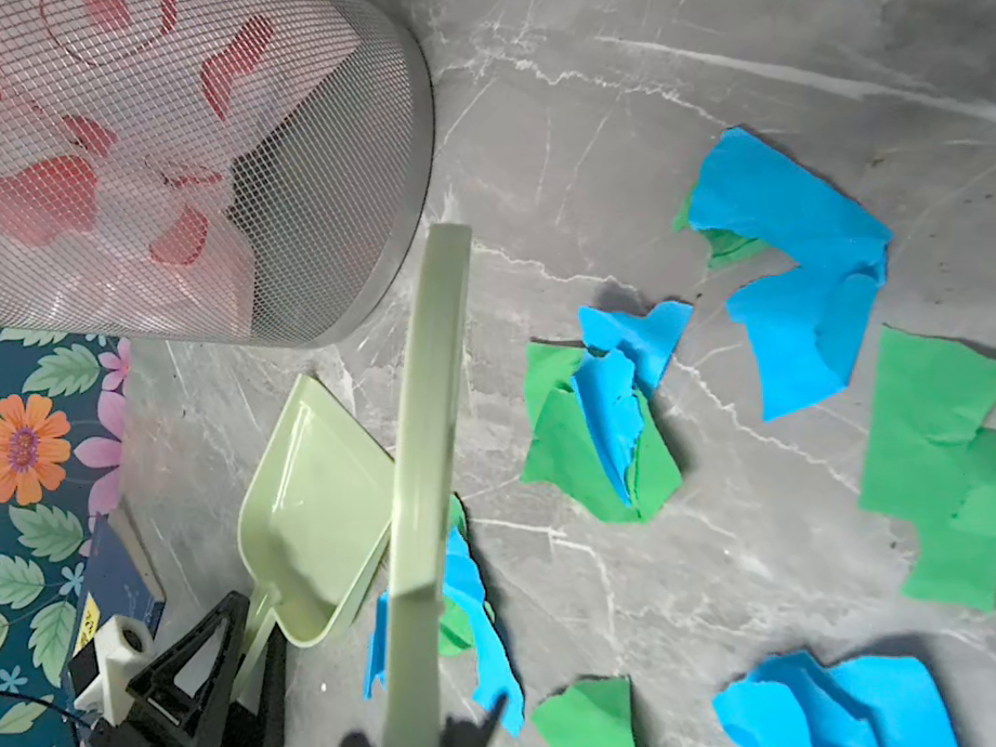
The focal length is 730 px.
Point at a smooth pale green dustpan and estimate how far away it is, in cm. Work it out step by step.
Position in the image: (317, 506)
Edges: (247, 680), (358, 424)
Apparent size = sqrt((358 - 247)**2 + (680 - 424)**2) = 279 px
Actual size ~ 18.3 cm
Depth = focal length * actual size / apparent size = 730 * 18.3 / 279 = 47.9 cm
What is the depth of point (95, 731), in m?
0.414
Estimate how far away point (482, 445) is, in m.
0.357
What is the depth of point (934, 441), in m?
0.217
